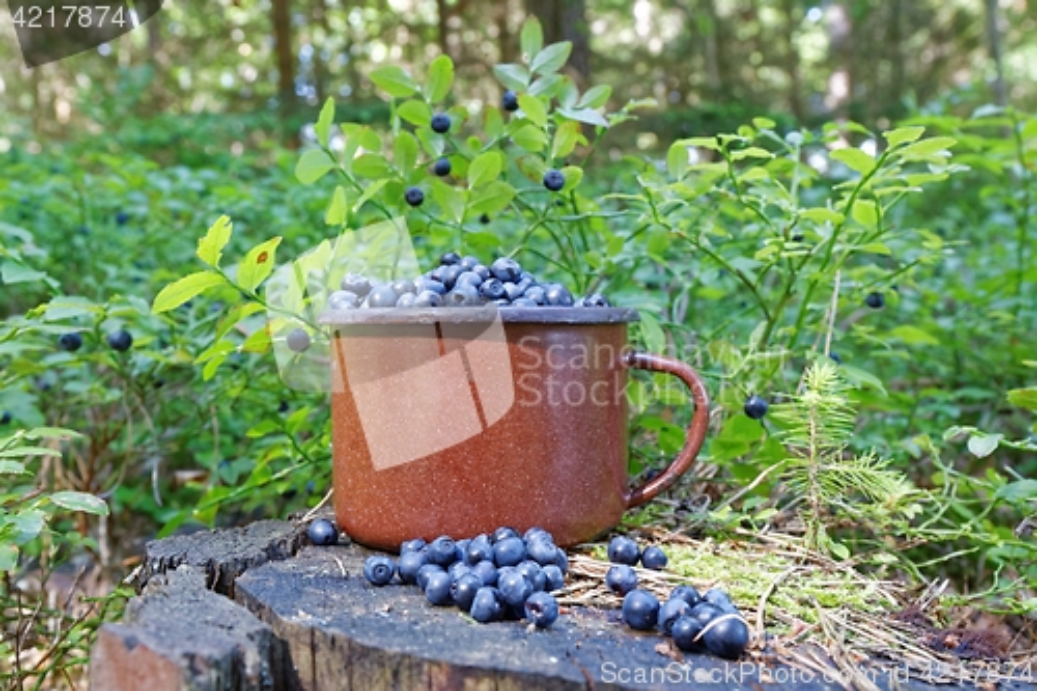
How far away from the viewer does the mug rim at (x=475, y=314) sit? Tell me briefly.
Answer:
Approximately 31.0 cm.
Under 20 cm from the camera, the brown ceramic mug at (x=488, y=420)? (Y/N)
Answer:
N.
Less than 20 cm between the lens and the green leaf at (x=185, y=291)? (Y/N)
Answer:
N.
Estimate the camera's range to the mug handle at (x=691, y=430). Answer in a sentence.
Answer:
The mug handle at (x=691, y=430) sits about 34.4 cm away.
